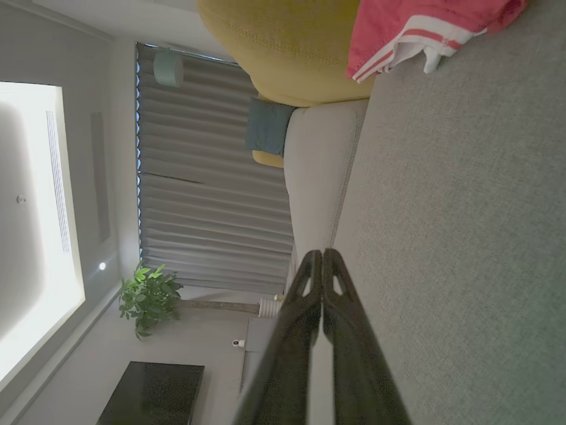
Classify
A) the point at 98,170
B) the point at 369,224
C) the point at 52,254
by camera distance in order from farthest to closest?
the point at 98,170 > the point at 52,254 > the point at 369,224

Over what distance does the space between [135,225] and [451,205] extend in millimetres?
4448

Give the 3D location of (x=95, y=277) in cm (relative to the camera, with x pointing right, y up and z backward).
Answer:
(-231.5, -80.8, -381.6)

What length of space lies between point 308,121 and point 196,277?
369.8 cm

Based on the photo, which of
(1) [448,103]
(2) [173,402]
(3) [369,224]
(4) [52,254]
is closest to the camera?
(1) [448,103]

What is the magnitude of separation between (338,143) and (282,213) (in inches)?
133.87

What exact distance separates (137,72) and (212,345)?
10.506 ft

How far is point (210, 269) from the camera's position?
4.380 metres

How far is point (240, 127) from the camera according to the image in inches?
146.18

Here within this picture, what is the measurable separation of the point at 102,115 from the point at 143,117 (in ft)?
1.355

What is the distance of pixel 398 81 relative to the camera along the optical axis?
0.930 ft

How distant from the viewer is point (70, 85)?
296.8 cm

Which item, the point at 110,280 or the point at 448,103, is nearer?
the point at 448,103

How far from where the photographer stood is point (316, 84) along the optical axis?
2.164 ft

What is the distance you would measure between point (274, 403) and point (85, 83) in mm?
3912

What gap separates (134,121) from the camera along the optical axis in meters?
3.713

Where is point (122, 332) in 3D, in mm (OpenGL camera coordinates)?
(-1815, -1364, -3421)

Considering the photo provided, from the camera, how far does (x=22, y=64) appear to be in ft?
7.883

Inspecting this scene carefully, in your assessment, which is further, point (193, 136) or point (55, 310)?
point (193, 136)

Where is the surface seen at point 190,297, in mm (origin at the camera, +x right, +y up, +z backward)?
(-1263, -1173, -4084)

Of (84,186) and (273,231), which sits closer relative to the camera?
(84,186)

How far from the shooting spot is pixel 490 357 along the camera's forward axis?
0.417 ft

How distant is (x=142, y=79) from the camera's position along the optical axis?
142.00 inches
